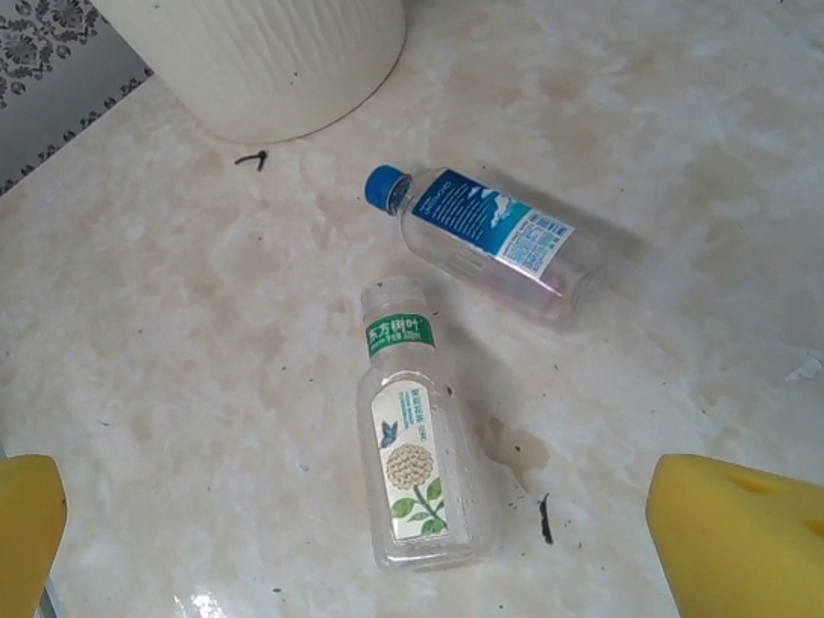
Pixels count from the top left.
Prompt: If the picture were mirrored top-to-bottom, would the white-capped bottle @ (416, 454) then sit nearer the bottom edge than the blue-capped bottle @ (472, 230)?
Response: No.

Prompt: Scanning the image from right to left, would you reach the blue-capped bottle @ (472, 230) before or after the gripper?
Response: Before.

